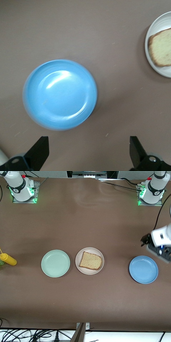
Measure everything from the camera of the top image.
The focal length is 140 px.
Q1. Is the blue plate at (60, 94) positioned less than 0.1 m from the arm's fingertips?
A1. no

